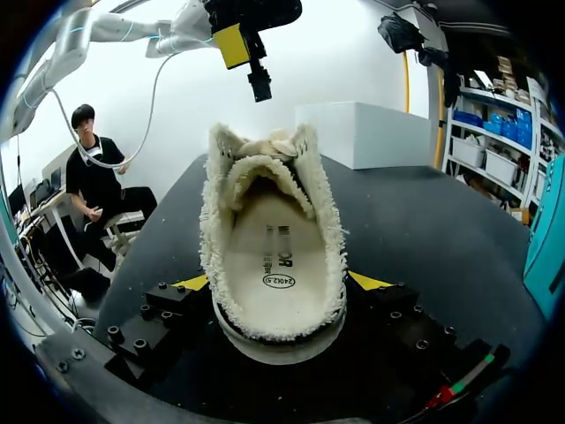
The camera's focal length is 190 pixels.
the spot at pixel (426, 140) camera depth (inches): 15
deeper object, the spot at pixel (408, 144) vs the spot at pixel (285, 62): spot at pixel (285, 62)
farther from viewpoint the spot at pixel (319, 296) vs the spot at pixel (387, 200): spot at pixel (387, 200)
depth reading for the spot at pixel (318, 277) (inches): 4
the spot at pixel (333, 245) depth value (inches): 4
